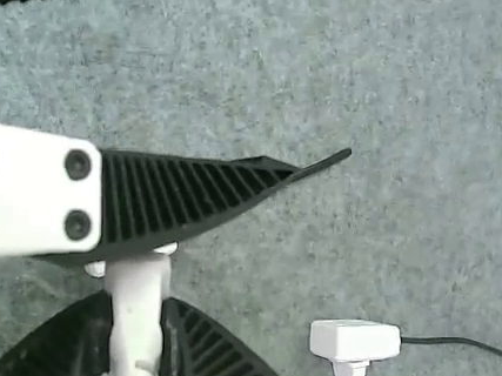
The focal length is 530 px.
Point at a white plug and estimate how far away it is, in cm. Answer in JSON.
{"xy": [136, 336], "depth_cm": 12.2}
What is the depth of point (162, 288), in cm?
13.1
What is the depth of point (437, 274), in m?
0.364
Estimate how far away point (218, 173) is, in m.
0.115
